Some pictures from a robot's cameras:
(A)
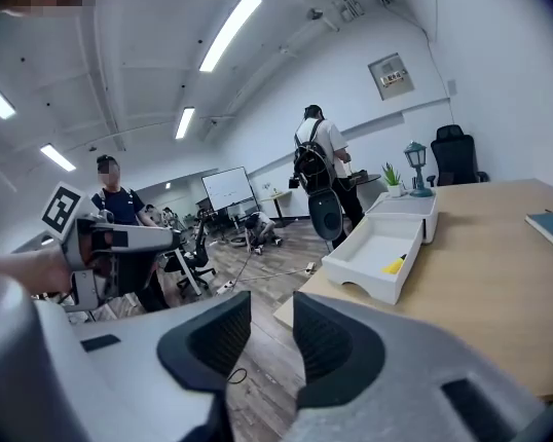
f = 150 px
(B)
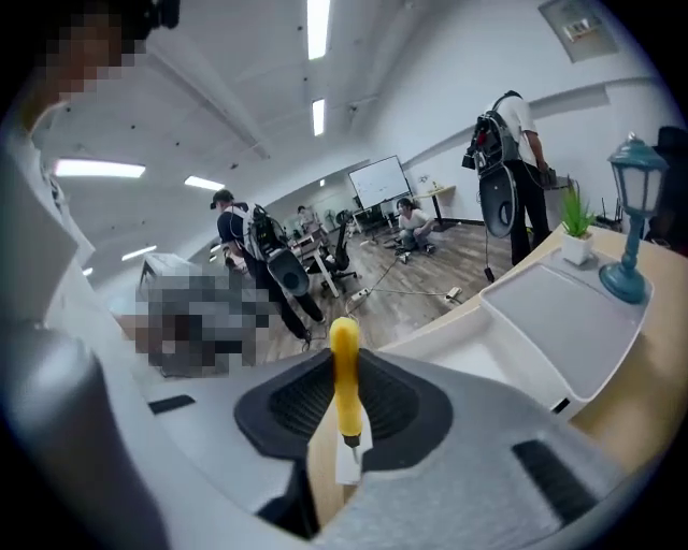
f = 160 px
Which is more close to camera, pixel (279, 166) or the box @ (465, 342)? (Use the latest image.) box @ (465, 342)
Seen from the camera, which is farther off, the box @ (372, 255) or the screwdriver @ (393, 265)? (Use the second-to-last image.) box
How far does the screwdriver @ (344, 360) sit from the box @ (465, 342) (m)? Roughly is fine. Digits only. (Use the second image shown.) 0.2
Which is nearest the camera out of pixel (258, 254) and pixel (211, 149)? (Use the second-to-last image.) pixel (258, 254)
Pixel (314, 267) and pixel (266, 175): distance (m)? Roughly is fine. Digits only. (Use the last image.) 3.5
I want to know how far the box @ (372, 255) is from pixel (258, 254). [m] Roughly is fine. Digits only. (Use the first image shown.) 2.2
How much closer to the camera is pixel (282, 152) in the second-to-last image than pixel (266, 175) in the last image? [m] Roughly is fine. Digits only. 0.9
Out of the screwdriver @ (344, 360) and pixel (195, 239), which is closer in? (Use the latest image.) screwdriver @ (344, 360)
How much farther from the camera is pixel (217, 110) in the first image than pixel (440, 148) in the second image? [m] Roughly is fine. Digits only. 1.2
